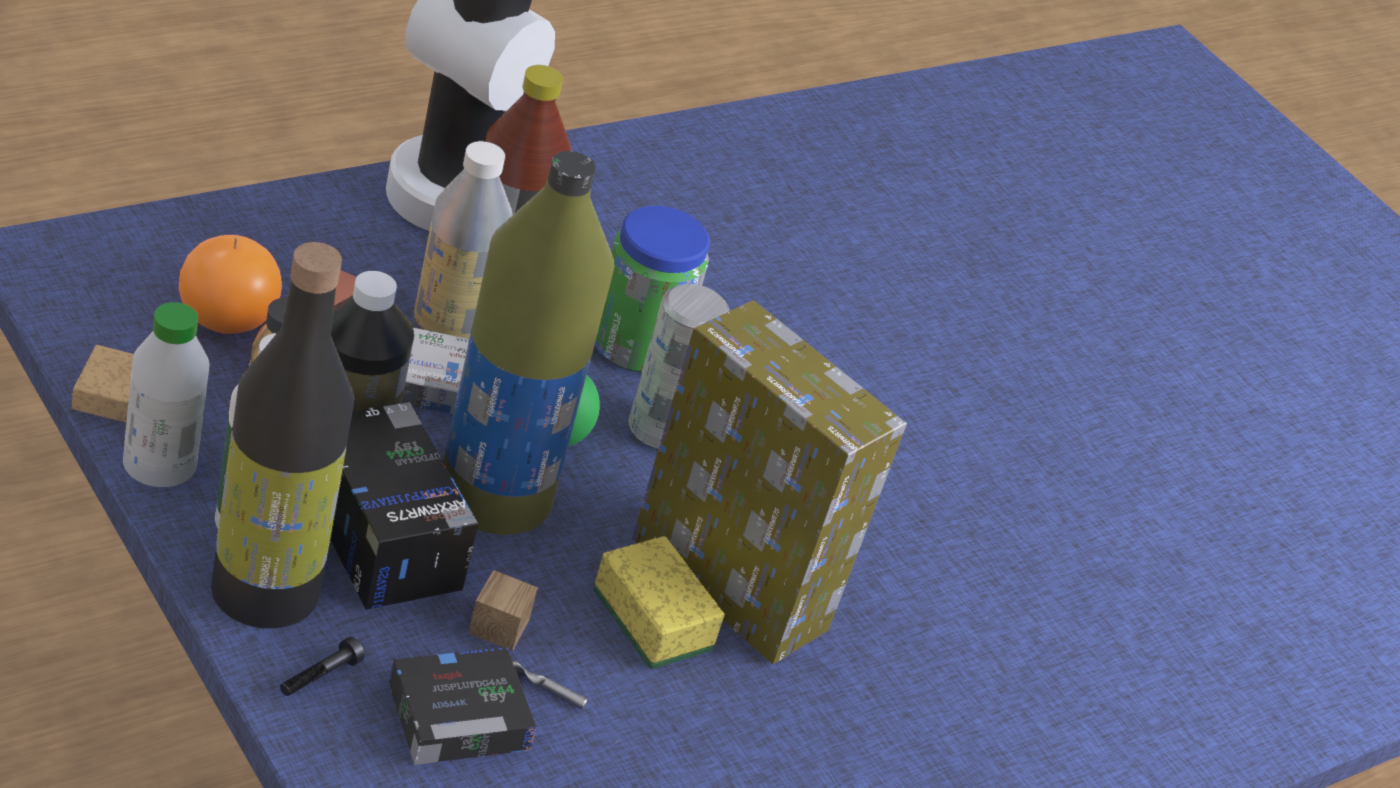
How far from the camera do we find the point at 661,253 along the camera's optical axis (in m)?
1.890

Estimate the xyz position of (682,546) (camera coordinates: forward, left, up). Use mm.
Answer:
(1776, 13, -113)

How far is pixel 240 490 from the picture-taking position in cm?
159.5

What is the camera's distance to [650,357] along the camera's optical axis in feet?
6.085

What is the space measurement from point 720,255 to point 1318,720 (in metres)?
0.647

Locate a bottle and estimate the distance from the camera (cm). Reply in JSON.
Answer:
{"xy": [530, 352], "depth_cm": 167.3}

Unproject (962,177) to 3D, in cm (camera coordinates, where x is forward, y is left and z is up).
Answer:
(229.1, -25.0, 20.6)

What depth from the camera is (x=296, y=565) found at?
5.358ft

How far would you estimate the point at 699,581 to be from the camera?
5.715 feet

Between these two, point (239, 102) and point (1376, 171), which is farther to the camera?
point (1376, 171)

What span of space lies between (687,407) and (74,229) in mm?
562

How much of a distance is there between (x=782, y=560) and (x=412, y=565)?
261 mm

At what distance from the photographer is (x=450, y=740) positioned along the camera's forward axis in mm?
1600

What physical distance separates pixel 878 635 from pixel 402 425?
387mm

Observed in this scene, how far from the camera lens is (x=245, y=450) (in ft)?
5.157

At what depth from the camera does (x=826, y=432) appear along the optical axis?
1.628m
